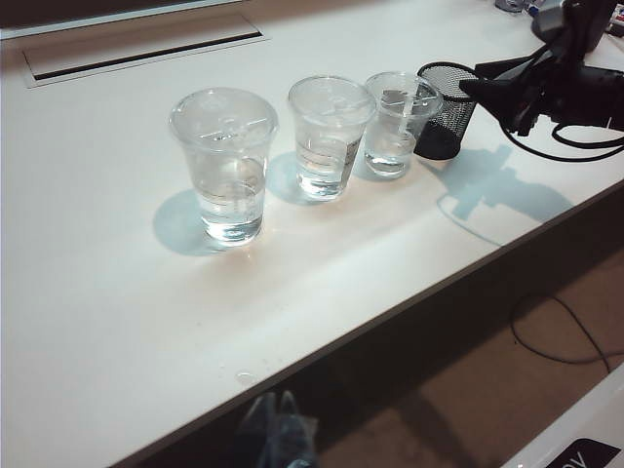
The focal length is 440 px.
Operator: Not the pixel distance, the real one: how far is the spot at 348,200 from the spot at 562,81 in inches?
Robot: 10.3 in
Operator: What's the camera's distance to the spot at 22,144 in inches?
Robot: 22.1 in
Operator: Looking at this photo, what's the depth of the spot at 348,200 in inches?
Robot: 21.9 in
Operator: Work out how far the spot at 10,258 is from the spot at 569,363. Give it in inches.
Robot: 52.2 in
Operator: Does the spot at 10,258 appear closer to the camera than the spot at 569,363 in this picture? Yes or no?
Robot: yes
Operator: Depth to the spot at 562,81, please. Give it in inches.
Robot: 18.0 in
Operator: Give the depth of the spot at 238,320 relative to the camera. Give it in inches.
Robot: 17.1 in
